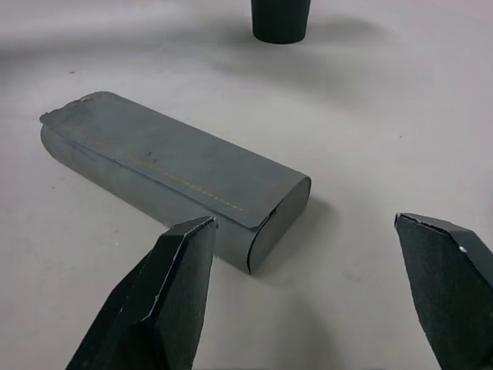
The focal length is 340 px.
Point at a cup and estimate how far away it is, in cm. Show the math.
Position in the image: (282, 14)
Opposite edges: (251, 16), (308, 16)
Size in pixels = 308 - 251 = 57 px
Real size ~ 5.4 cm
Depth = focal length * real size / size in pixels = 340 * 5.4 / 57 = 32.2 cm
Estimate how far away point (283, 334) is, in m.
0.127
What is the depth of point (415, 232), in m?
0.089
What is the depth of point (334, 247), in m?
0.160
